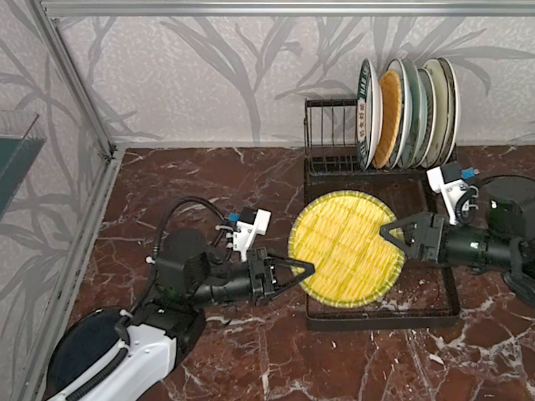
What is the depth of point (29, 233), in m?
0.974
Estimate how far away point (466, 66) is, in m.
1.115
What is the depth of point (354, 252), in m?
0.750
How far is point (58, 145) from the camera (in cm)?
107.8
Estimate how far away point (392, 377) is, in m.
0.875
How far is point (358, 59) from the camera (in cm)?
110.4
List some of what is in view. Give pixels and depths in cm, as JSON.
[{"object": "sunburst plate near basket", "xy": [434, 64], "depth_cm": 84.8}, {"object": "sunburst plate teal rim", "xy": [448, 70], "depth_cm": 81.2}, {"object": "cream plate with plum blossoms", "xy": [447, 96], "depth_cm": 79.2}]
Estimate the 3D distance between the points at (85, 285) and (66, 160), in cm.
30.4
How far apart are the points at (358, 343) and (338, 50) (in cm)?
62.9
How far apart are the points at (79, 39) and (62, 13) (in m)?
0.084
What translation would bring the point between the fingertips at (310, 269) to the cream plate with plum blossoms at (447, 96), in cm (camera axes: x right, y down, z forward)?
22.5, -27.6, 4.9
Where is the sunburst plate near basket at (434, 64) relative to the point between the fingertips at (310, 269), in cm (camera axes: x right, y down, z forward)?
21.7, -34.3, 10.5
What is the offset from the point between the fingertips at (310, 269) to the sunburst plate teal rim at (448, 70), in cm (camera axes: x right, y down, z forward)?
23.1, -32.3, 6.9
